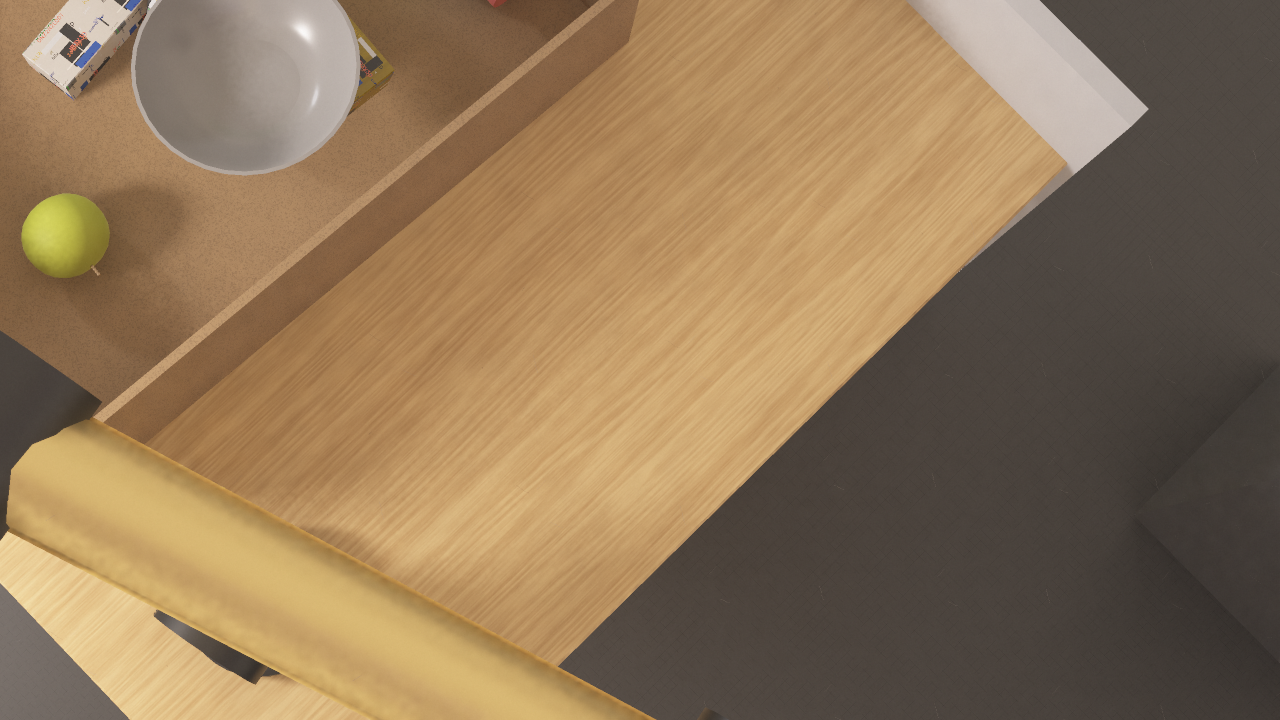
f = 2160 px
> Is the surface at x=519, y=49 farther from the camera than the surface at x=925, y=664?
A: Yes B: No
B
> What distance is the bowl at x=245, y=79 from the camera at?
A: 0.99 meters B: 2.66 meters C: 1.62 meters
C
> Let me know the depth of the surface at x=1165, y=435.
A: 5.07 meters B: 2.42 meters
B
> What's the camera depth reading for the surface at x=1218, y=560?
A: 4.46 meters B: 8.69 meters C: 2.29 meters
C
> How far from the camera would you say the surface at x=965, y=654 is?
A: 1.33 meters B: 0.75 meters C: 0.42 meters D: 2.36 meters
D
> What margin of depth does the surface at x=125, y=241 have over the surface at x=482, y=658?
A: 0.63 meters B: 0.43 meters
A
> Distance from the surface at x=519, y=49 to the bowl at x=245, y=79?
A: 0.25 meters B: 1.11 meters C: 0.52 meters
A
